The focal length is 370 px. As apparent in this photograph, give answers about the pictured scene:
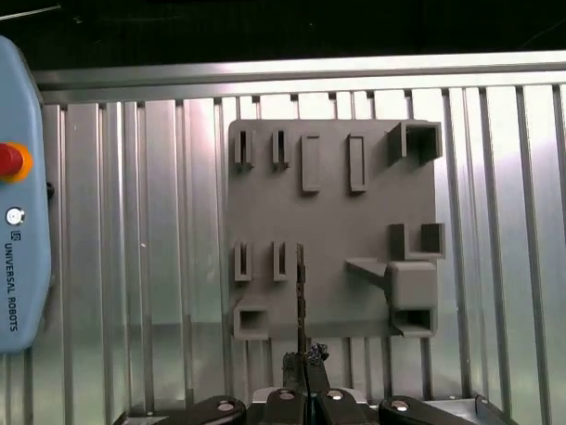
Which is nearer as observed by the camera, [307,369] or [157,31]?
[307,369]

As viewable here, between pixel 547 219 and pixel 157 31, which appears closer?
pixel 547 219

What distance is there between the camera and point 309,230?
365 mm

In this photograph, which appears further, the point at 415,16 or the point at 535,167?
the point at 415,16

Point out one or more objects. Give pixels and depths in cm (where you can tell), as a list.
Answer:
- plate [331,229]: 36.6 cm
- ram [302,284]
- pale blue teach pendant [11,219]: 32.7 cm
- ribbed metal table [512,266]: 37.6 cm

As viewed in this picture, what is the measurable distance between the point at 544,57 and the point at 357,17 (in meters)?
0.939

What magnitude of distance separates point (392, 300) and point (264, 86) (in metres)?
0.253

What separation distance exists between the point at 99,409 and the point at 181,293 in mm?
138

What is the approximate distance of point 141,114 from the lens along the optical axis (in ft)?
1.240

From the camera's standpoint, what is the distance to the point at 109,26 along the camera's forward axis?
1.152 metres

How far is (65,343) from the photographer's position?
1.176 feet

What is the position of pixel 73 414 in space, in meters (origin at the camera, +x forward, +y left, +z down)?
(0.353, 0.205, 0.198)

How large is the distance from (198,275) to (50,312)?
5.96 inches

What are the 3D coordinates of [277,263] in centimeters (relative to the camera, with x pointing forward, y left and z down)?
(33.9, 0.5, 4.7)

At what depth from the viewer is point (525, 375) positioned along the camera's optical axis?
1.213 ft

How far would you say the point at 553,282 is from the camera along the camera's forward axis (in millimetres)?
376

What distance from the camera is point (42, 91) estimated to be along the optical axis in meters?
0.372

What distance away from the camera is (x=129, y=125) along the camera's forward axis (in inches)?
14.65
